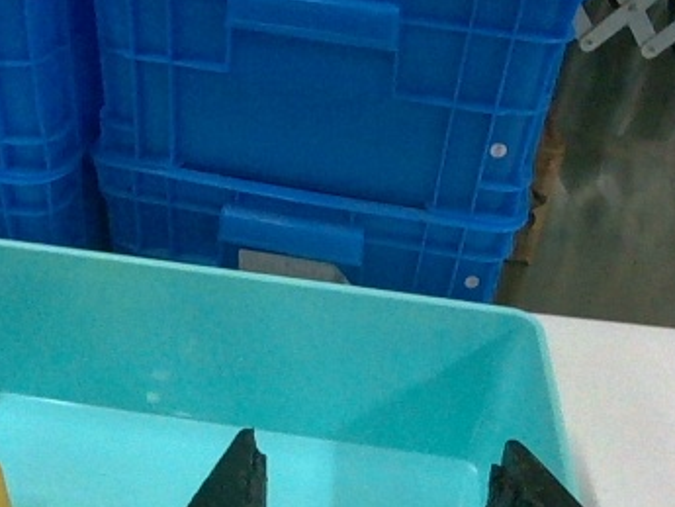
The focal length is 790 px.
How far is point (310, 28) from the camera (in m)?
0.47
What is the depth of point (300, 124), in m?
0.53
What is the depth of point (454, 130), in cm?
51.3
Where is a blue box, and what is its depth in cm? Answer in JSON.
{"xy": [347, 79], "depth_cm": 50.3}
